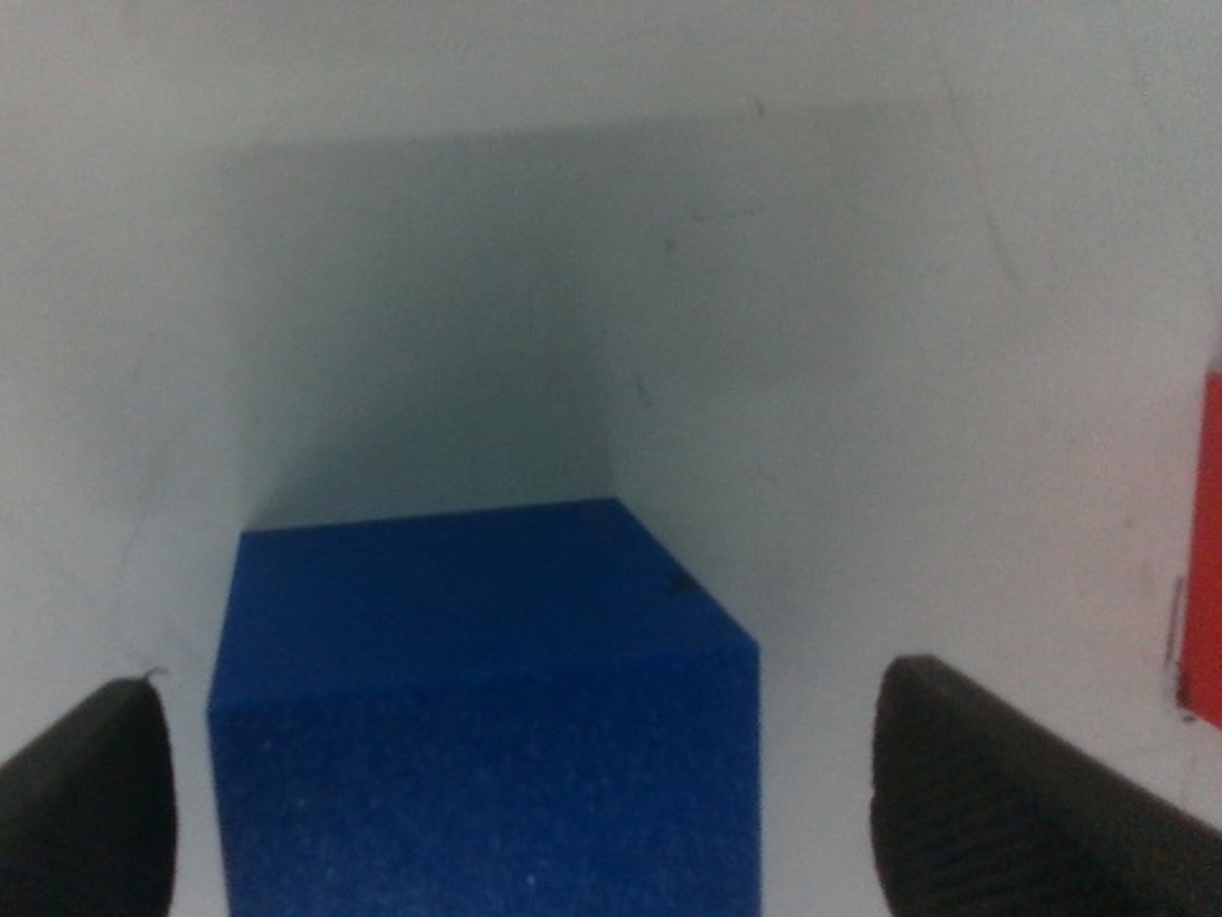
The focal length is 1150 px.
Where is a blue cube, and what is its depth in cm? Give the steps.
Location: (487, 711)
Edge pixels: (210, 708), (757, 708)
Apparent size = 757 - 210 = 547 px
Actual size ≈ 5.2 cm
Depth = focal length · actual size / apparent size = 1150 · 5.2 / 547 = 10.9 cm
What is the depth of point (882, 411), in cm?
15.5
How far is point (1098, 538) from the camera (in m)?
0.16
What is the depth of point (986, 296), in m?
0.15
